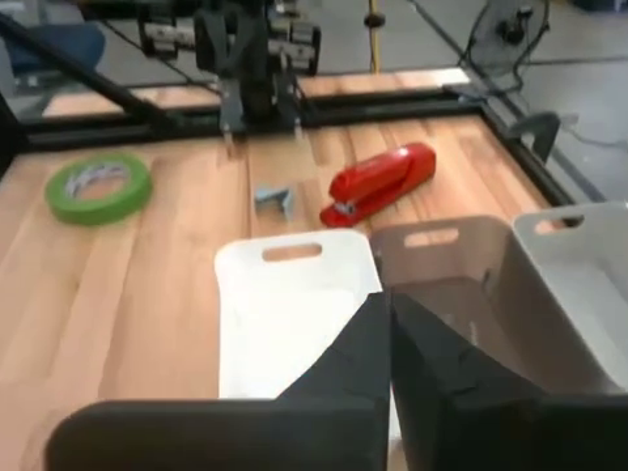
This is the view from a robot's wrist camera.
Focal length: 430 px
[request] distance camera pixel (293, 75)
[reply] 482 mm.
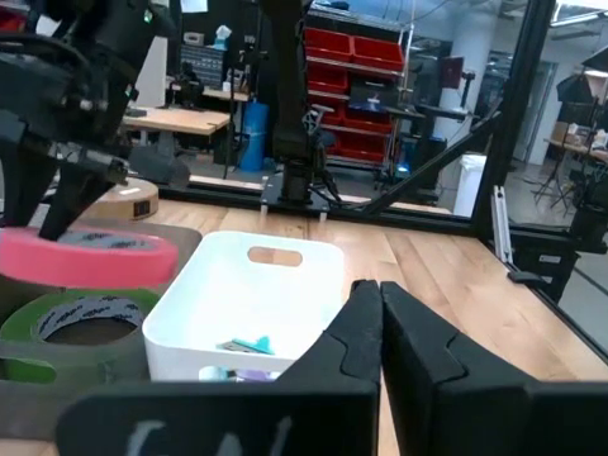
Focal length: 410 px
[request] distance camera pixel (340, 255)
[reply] 415 mm.
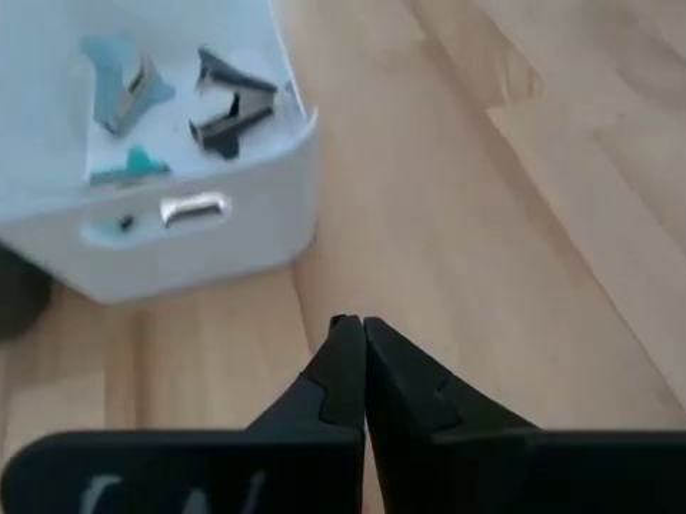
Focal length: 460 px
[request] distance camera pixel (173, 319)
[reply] 216 mm.
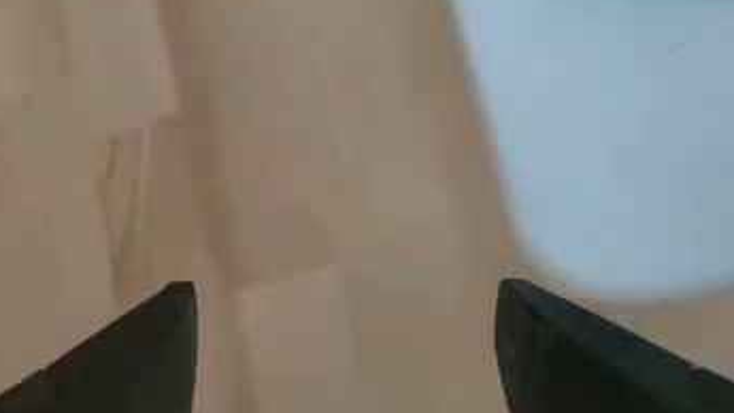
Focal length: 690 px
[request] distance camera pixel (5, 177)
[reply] 292 mm.
